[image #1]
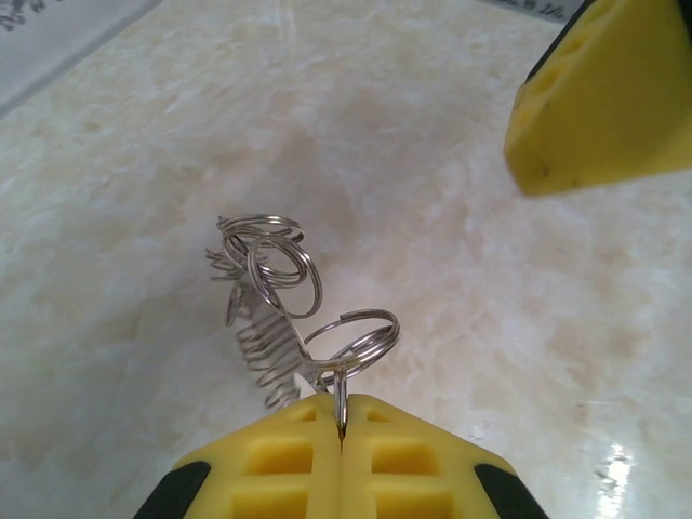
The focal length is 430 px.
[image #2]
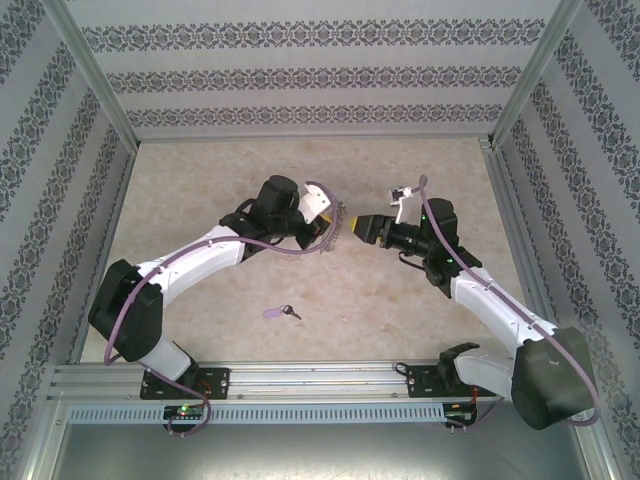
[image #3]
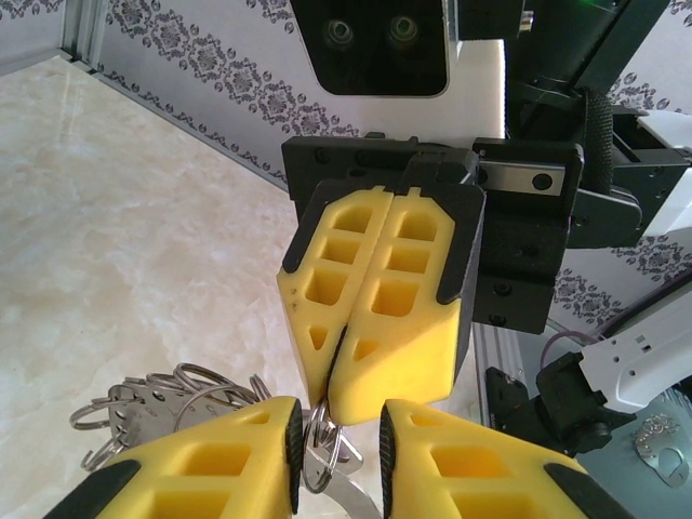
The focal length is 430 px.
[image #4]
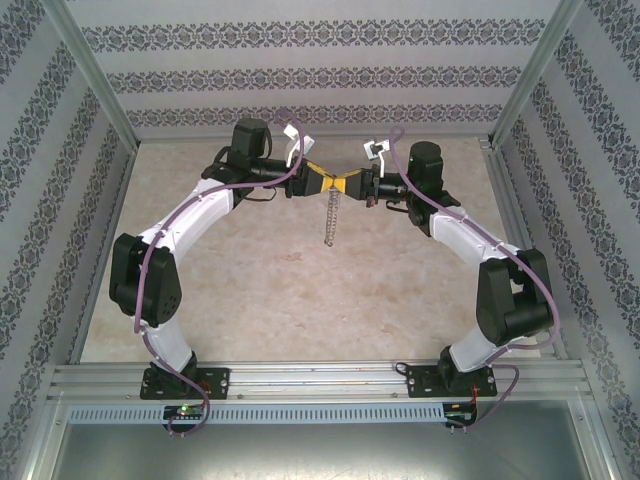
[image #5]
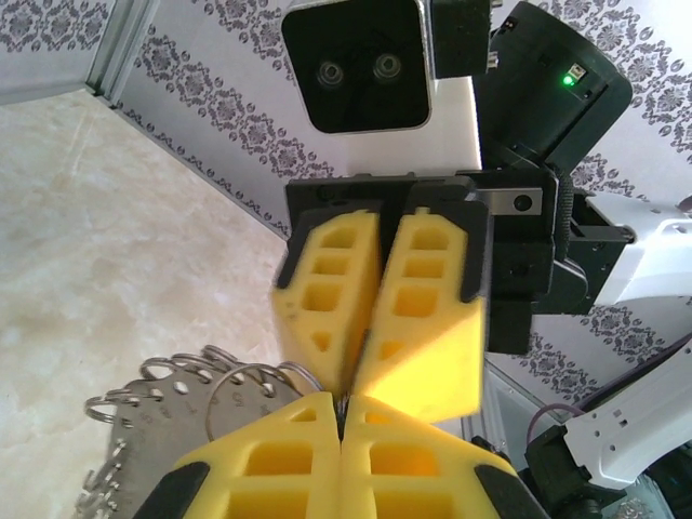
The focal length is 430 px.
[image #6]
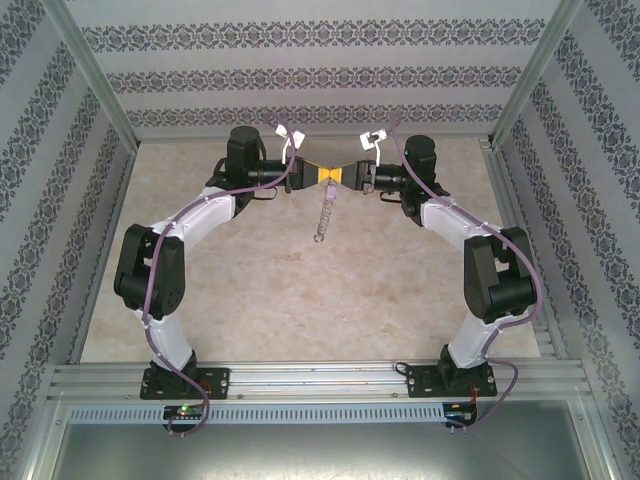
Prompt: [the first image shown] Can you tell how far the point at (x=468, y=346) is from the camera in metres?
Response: 0.28 m

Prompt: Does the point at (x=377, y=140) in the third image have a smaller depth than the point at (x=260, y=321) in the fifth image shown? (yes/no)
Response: yes

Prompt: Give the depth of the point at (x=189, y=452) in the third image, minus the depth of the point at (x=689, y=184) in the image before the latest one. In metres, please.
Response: -0.53 m

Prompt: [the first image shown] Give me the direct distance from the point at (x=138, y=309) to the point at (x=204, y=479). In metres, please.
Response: 0.27 m

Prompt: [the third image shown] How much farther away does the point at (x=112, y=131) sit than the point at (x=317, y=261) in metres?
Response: 0.41 m

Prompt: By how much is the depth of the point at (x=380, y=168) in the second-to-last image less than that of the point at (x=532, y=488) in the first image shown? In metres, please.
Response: 0.08 m

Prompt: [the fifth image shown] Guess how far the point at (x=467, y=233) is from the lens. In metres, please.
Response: 0.12 m

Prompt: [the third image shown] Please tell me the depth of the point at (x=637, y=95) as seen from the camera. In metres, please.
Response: 0.56 m

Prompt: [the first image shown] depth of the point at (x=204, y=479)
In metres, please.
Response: 0.06 m

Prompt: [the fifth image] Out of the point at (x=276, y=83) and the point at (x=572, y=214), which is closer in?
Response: the point at (x=572, y=214)

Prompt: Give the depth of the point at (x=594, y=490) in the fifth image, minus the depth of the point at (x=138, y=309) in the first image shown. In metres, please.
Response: 0.13 m

